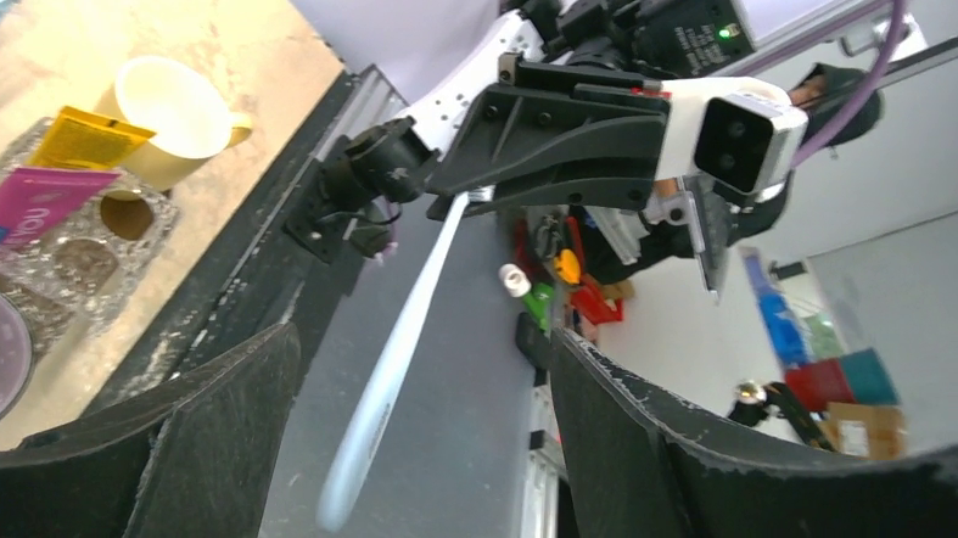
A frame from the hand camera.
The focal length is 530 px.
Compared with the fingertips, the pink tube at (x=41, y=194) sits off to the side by 193 mm left.
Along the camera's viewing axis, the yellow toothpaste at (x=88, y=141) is 283 mm out.
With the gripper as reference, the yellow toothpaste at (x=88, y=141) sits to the left.
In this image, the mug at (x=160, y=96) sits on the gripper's left.
